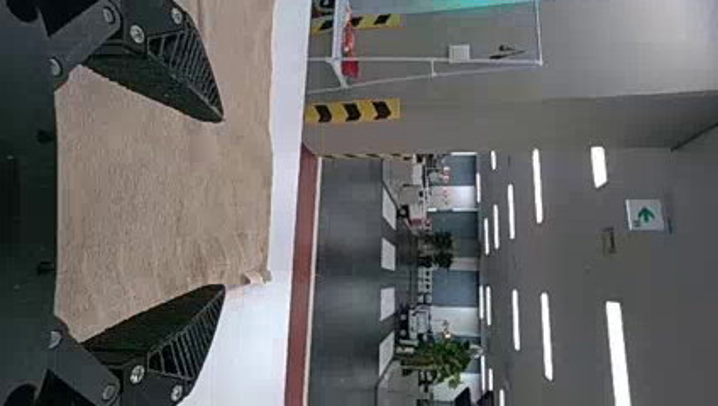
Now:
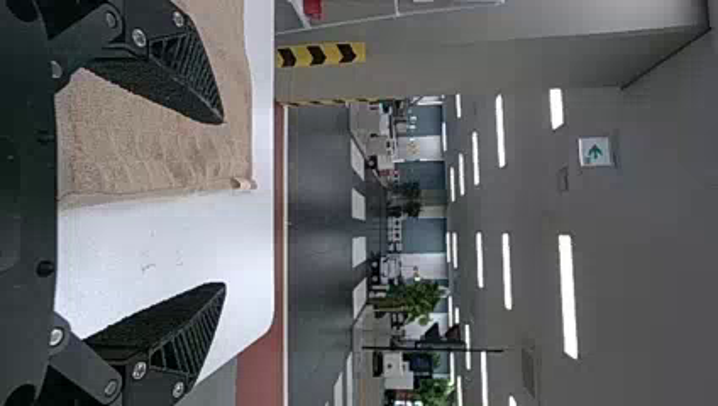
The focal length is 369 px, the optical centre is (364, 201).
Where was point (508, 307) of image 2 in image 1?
[549, 376]
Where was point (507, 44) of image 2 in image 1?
[546, 105]
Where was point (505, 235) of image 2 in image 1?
[544, 296]
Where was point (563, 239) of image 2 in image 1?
[610, 306]
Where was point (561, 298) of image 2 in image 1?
[610, 373]
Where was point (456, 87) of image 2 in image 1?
[492, 144]
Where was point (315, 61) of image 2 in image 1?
[351, 117]
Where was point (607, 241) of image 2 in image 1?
[663, 313]
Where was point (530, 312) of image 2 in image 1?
[575, 385]
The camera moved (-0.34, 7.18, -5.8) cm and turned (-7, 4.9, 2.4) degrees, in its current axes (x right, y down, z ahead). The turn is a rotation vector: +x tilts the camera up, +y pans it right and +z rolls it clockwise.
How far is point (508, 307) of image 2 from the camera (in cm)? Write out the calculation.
Match in image 1: (549, 376)
Lens distortion: small
With the camera's turn undone = (549, 376) rotated by (7, -4.9, -2.4) degrees = (509, 312)
Shift in y = 312 - 307 = 5 px, too small to triangulate
Estimated depth ≈ 616.3 cm
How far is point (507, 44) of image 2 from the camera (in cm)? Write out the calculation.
Match in image 1: (546, 105)
Lens distortion: small
With the camera's turn undone = (546, 105) rotated by (7, -4.9, -2.4) degrees = (510, 53)
Shift in y = 53 - 44 = 9 px, too small to triangulate
Estimated depth ≈ 217.0 cm
